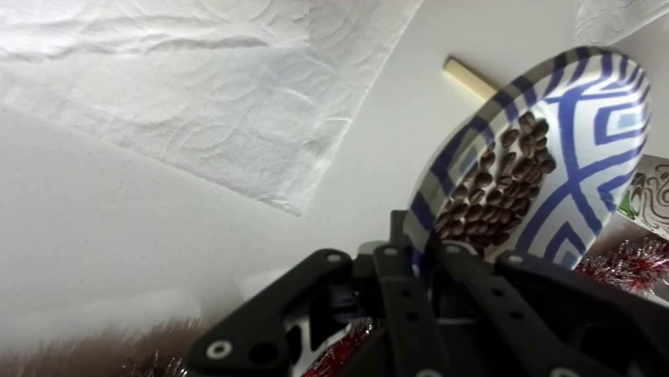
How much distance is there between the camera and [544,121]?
173mm

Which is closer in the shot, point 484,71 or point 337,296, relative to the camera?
point 337,296

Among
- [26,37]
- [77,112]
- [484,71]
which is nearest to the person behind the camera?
[26,37]

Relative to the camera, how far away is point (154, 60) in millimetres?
170

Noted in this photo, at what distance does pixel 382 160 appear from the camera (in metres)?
0.26

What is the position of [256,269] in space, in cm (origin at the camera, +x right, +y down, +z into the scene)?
(-5.2, 5.1, 24.9)

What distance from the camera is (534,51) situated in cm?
29.6

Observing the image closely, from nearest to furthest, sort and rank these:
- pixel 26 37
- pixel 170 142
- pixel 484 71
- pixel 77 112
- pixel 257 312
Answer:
pixel 257 312
pixel 26 37
pixel 77 112
pixel 170 142
pixel 484 71

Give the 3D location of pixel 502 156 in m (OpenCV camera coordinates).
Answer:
(0.077, -0.016, 0.178)

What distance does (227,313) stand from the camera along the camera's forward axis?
9.92 inches

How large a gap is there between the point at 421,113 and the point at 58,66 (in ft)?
0.66

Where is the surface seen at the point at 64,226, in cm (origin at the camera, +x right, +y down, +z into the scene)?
(-12.9, 1.7, 18.2)

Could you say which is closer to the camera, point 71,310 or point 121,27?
point 121,27

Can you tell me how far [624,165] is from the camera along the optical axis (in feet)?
0.57

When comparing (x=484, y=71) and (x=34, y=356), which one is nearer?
(x=34, y=356)

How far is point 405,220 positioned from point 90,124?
14.2 centimetres

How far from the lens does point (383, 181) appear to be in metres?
0.27

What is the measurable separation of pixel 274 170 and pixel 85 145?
92 mm

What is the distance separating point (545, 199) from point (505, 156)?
4.1 cm

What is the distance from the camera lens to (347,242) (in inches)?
11.00

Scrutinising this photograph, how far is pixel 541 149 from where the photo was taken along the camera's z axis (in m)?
0.18

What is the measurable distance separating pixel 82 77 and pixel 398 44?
0.17m

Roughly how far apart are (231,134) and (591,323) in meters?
0.17
